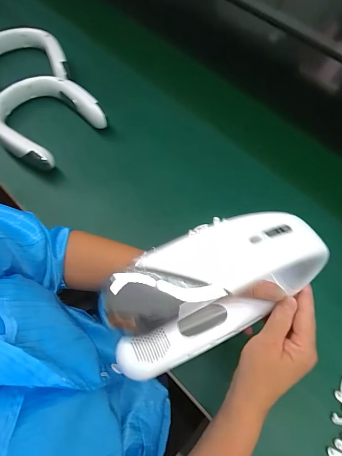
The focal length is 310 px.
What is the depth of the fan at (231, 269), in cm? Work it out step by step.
Edges: (116, 356), (325, 244)
True span ≈ 21.9 cm
Span in the image = √((325 − 116)² + (356 − 244)²) = 237 px
Depth = focal length × true span / span in the image = 310 × 21.9 / 237 = 28.6 cm
